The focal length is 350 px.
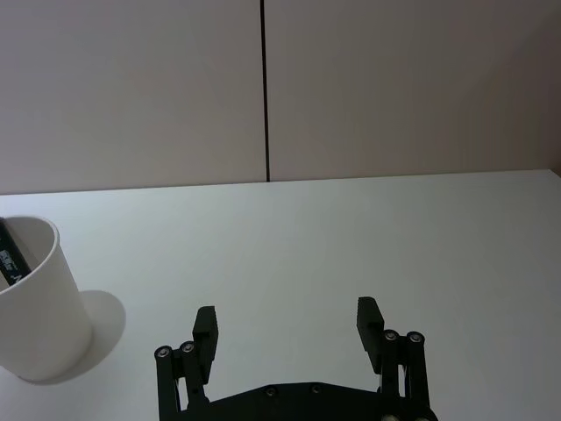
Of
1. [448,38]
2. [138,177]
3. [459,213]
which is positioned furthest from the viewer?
[138,177]

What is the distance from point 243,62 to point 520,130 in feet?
1.205

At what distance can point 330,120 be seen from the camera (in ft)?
1.409

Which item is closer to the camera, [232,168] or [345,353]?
[345,353]

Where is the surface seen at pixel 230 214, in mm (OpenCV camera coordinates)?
(-60, 4, 427)

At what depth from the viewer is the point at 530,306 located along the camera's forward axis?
1.091 feet

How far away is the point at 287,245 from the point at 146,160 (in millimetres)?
222

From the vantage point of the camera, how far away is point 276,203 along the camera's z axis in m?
0.442

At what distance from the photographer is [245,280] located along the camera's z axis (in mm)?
350

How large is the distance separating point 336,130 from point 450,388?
301 millimetres

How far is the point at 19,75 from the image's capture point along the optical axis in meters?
0.378

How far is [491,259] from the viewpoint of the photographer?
1.232ft

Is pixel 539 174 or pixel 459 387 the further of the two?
pixel 539 174

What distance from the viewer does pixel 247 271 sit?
0.359 metres

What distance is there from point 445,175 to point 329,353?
0.317 metres

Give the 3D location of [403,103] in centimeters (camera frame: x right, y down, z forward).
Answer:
(15.2, -13.1, 42.0)

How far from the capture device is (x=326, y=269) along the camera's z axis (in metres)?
0.362

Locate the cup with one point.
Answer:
[31,307]
